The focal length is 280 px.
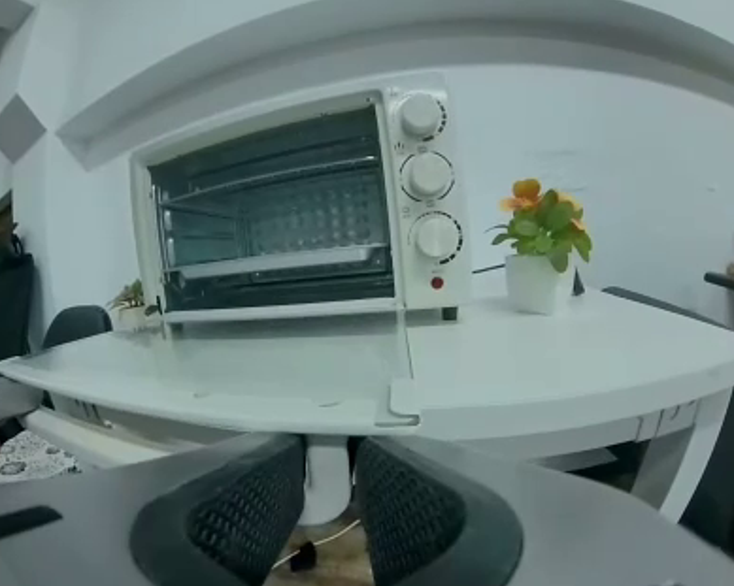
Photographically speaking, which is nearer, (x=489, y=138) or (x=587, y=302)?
(x=587, y=302)

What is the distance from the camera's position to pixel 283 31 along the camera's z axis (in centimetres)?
59.4

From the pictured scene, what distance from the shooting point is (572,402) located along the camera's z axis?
0.140 m

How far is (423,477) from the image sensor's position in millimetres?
73

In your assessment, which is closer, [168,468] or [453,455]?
[168,468]

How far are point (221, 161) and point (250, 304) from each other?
0.674 feet

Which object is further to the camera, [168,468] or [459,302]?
[459,302]

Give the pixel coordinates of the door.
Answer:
(280, 353)

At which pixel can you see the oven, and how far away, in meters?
[280, 221], 0.537 meters

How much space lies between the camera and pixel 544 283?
28.8cm

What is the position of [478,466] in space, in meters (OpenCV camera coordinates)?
(0.034, 0.050, 0.075)

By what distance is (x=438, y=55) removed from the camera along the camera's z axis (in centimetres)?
64.5

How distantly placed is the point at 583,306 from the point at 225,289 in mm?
461

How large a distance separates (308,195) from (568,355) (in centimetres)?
47.4

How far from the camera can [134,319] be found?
0.356 metres

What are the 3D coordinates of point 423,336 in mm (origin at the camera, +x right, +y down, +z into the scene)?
(56, 42, 276)

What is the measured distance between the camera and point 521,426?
0.478ft

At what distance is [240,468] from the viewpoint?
0.071 metres

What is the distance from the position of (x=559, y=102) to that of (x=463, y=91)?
0.910 feet
